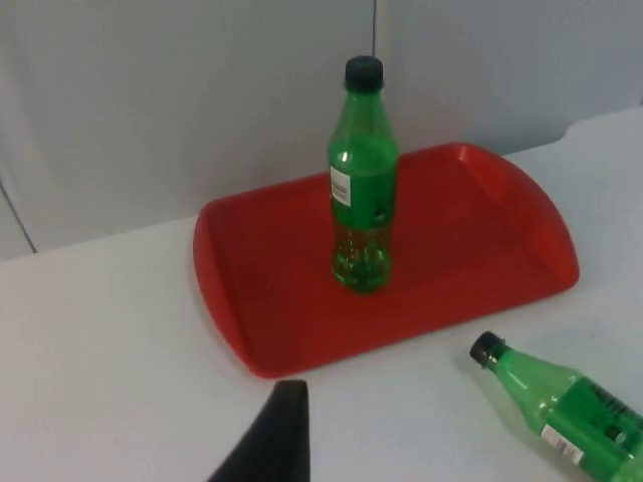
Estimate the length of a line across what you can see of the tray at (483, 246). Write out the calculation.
Physical size ≈ 38.3 cm
Edge pixels: (205, 300), (552, 203)
Apparent size = √((552 − 205)² + (300 − 203)²) = 360 px
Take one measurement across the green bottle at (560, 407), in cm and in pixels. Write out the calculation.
Physical size ≈ 5.8 cm
Edge pixels: (540, 435), (584, 376)
Apparent size = √((584 − 540)² + (435 − 376)²) = 74 px
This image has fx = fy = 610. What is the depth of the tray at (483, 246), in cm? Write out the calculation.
Distance = focal length × physical size ÷ apparent size = 610 × 38.3 ÷ 360 = 64.9 cm
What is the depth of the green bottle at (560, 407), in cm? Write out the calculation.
Distance = focal length × physical size ÷ apparent size = 610 × 5.8 ÷ 74 = 47.8 cm
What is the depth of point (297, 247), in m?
0.671
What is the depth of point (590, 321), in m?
0.598
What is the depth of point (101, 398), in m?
0.550
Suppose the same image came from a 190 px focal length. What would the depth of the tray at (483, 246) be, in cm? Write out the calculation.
Distance = focal length × physical size ÷ apparent size = 190 × 38.3 ÷ 360 = 20.2 cm
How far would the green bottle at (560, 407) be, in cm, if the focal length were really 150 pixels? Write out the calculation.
Distance = focal length × physical size ÷ apparent size = 150 × 5.8 ÷ 74 = 11.8 cm
